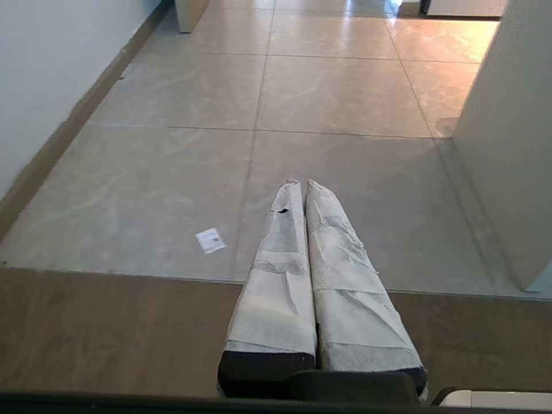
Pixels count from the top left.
Depth of point x=293, y=112 from the viewer? 4.7 feet.
Depth of point x=58, y=160 from the viewer? 4.0 feet.
Depth of point x=177, y=199 from the viewer? 3.6 feet.
Depth of point x=15, y=70 from the viewer? 3.3 feet.
Depth of point x=450, y=35 from the viewer? 6.6 feet.
